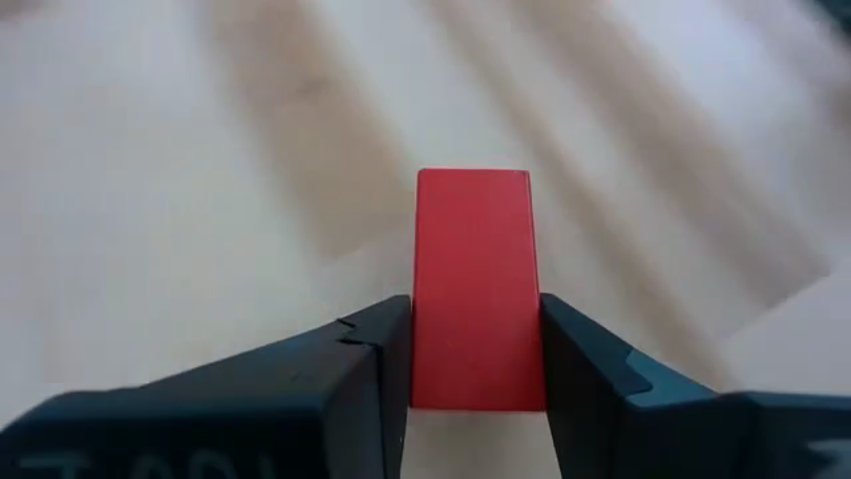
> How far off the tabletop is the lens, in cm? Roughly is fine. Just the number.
13
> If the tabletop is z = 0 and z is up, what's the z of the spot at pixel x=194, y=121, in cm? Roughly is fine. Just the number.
0
